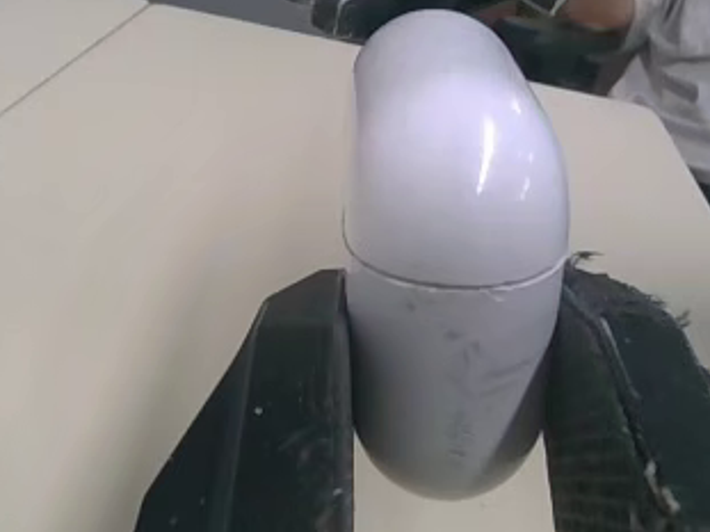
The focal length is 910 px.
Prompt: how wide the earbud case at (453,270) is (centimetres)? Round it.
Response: About 2 centimetres

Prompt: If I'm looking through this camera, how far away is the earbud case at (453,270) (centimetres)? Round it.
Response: About 8 centimetres

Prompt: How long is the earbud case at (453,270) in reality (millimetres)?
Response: About 48 millimetres

